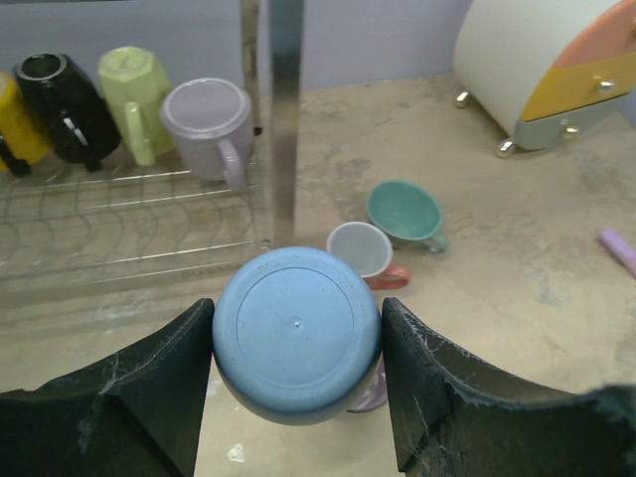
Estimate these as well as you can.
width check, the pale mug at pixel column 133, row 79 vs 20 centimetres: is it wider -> No
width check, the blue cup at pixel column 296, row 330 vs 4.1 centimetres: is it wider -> Yes
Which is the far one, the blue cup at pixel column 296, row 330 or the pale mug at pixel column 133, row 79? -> The pale mug
